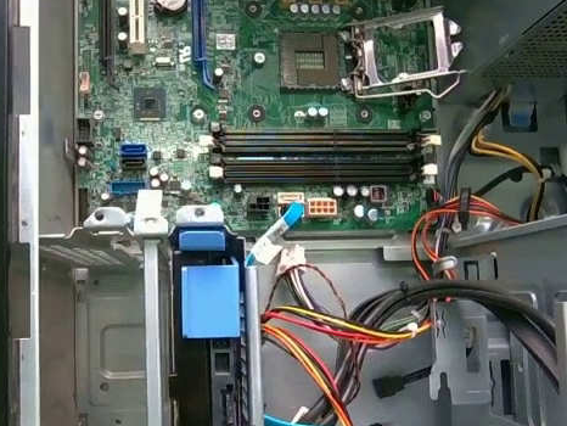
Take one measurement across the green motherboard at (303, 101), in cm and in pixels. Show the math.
True size ≈ 24.1 cm
Endpoints: (77, 101), (432, 101)
Size in the image = 432 - 77 = 355 px
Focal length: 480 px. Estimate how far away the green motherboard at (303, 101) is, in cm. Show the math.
Distance = focal length × true size / size in the image = 480 × 24.1 / 355 = 32.6 cm
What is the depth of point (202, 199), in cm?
31.8
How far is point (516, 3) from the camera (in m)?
0.26
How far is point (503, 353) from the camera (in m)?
0.33
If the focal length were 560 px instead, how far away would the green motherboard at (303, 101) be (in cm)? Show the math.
Distance = focal length × true size / size in the image = 560 × 24.1 / 355 = 38.0 cm
